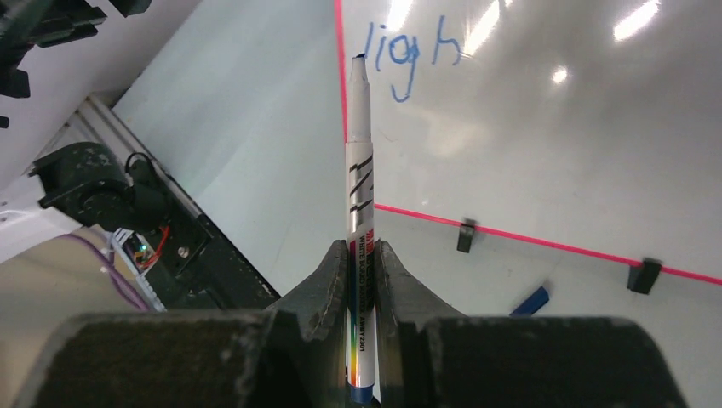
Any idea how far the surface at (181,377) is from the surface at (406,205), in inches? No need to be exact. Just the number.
14
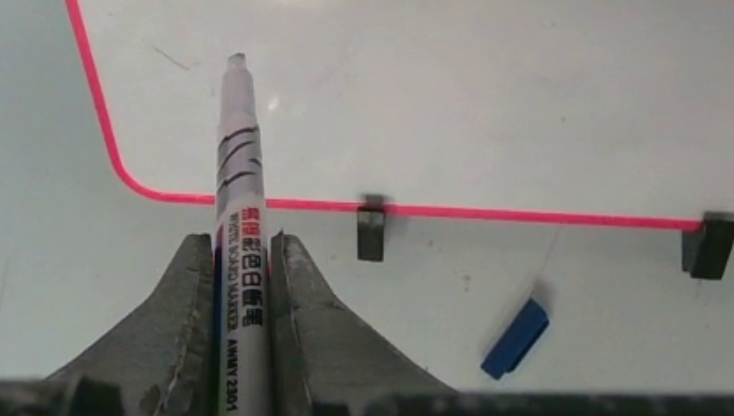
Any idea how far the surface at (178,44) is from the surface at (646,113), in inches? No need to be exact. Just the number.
8
